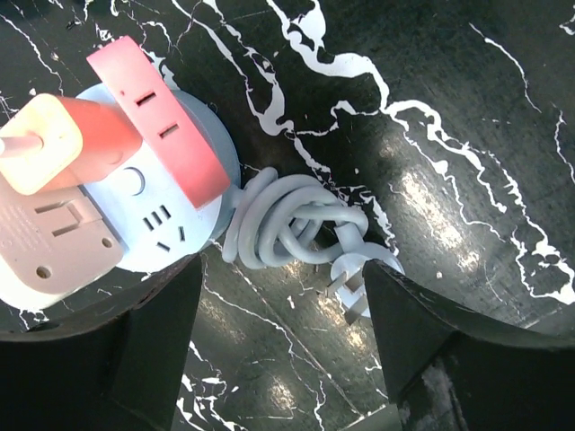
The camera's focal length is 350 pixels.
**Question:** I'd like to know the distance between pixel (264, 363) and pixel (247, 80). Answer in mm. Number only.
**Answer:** 173

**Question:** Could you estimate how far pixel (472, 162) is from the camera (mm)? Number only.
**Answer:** 179

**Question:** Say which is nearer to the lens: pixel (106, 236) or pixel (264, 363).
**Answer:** pixel (106, 236)

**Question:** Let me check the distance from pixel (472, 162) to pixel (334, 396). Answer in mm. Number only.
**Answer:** 164

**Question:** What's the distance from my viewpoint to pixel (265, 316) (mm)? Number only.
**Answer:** 219

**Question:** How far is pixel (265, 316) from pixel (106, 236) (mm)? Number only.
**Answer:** 103

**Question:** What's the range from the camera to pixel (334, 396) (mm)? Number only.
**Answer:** 224

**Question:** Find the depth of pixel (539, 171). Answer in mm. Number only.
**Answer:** 174

